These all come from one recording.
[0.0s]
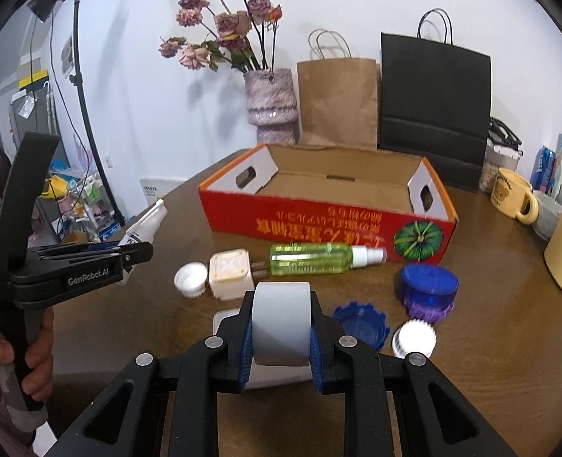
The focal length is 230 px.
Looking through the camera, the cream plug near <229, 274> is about 8.6 inches away.
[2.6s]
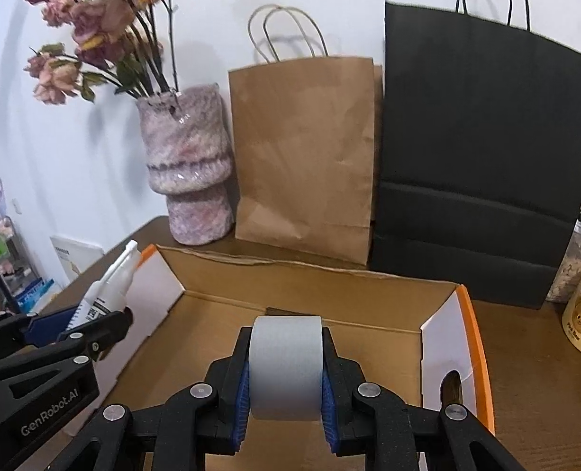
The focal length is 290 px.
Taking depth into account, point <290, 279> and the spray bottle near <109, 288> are 6.6 inches apart.
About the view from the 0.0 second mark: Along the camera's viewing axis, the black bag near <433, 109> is 14.1 inches out.
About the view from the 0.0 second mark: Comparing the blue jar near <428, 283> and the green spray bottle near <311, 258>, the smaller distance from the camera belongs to the blue jar.
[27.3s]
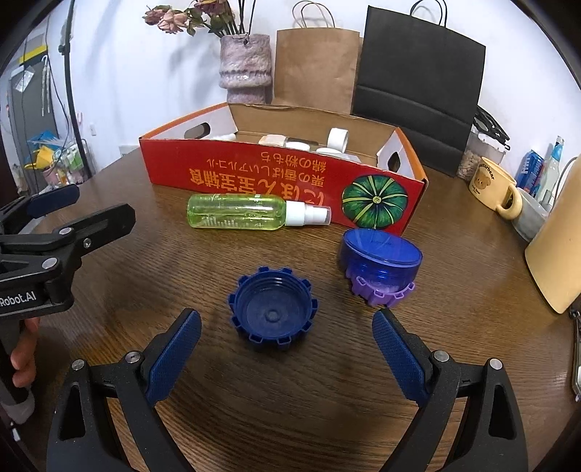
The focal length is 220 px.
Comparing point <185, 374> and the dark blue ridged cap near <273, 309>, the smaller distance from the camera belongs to point <185, 374>.
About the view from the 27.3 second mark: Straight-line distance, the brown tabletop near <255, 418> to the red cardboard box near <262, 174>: 7.6 inches.
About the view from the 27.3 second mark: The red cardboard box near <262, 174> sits 7.9 inches from the camera.
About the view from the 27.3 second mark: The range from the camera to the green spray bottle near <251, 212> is 7.3 inches.
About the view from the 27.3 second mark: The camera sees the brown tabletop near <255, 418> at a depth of 3.8 inches.
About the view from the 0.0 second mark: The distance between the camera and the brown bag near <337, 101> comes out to 19.1 inches.
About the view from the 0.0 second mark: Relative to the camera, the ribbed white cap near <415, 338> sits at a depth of 6.1 inches.
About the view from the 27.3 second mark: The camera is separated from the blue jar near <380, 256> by 5.6 inches.
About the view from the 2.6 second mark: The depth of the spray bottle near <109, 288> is 6.2 inches.
